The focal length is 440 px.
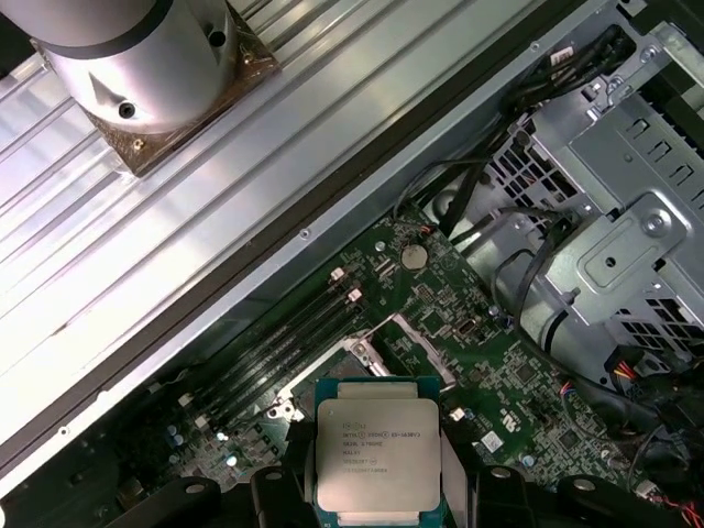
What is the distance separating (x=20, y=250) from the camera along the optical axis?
37.3 centimetres

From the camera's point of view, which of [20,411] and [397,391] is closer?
[397,391]

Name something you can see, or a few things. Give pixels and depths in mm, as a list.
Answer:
- cpu (380,455): 147 mm

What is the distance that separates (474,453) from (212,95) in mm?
341

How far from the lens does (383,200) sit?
0.301 m

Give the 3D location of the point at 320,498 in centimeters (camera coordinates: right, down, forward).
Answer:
(-1.1, 7.7, 14.6)

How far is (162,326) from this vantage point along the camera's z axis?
0.192 m

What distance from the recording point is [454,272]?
340 millimetres

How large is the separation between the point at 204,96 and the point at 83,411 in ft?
0.853

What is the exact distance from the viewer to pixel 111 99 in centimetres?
33.6

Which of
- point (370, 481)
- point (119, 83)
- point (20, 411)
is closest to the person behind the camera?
point (370, 481)

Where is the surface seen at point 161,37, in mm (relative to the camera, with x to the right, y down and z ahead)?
(-130, -158, 294)

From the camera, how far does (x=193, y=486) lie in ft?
0.316

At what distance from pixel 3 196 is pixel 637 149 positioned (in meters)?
0.493

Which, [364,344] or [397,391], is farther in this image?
[364,344]

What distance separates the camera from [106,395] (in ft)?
0.626

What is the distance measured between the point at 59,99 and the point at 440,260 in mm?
363

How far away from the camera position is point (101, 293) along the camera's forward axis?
14.53 inches
